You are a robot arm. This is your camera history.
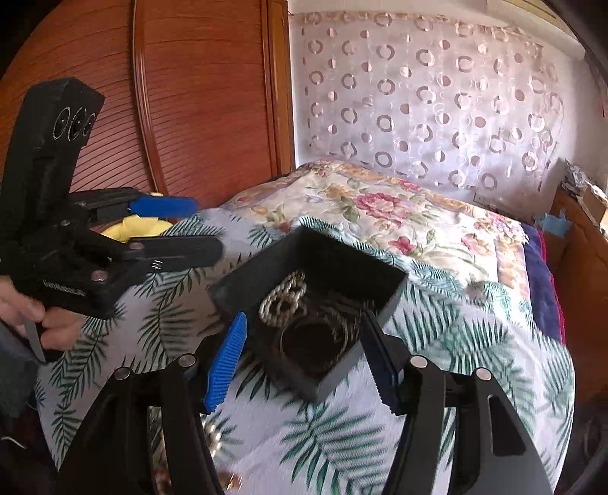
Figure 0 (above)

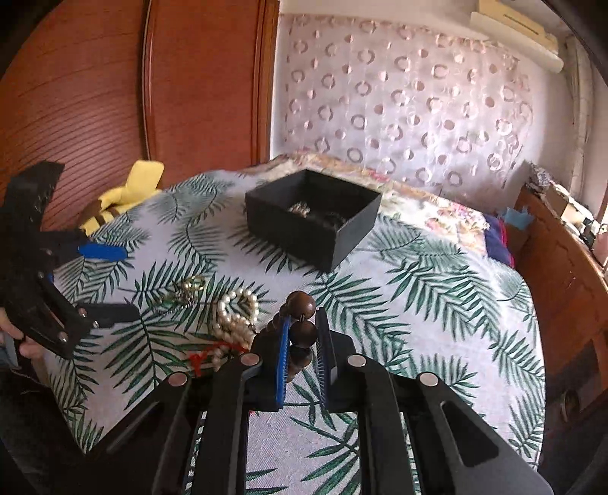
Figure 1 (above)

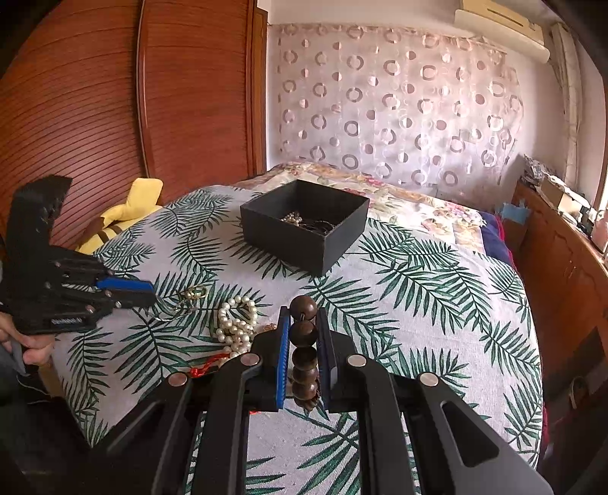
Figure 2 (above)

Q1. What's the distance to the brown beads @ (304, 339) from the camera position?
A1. Looks like 4.1 inches.

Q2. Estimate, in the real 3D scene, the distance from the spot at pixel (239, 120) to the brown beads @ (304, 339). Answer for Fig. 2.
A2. Just about 54.5 inches.

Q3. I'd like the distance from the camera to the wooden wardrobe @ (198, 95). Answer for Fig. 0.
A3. Approximately 28.6 inches.

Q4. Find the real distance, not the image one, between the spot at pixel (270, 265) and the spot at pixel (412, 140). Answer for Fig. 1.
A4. Around 77.2 inches, point to point.

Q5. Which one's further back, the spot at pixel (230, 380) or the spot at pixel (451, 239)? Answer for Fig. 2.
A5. The spot at pixel (451, 239) lies farther out.

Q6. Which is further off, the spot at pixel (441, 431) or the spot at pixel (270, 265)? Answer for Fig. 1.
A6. I'd go with the spot at pixel (270, 265).

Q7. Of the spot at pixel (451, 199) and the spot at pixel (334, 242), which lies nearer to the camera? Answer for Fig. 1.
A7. That would be the spot at pixel (334, 242).

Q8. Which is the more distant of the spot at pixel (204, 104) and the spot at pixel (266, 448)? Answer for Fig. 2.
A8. The more distant is the spot at pixel (204, 104).

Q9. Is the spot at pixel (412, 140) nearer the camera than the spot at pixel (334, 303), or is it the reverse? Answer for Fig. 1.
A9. That's the spot at pixel (334, 303).

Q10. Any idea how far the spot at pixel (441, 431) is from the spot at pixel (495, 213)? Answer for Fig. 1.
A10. Best guess: 90.2 inches.

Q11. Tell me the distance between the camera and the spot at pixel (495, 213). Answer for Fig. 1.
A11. Its depth is about 60.5 inches.

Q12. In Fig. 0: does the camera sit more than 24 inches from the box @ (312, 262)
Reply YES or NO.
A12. NO

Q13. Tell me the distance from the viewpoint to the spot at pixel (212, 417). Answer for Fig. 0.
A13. Its depth is about 5.9 inches.

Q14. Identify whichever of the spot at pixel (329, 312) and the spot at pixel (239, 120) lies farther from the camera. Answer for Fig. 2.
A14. Looks like the spot at pixel (239, 120).

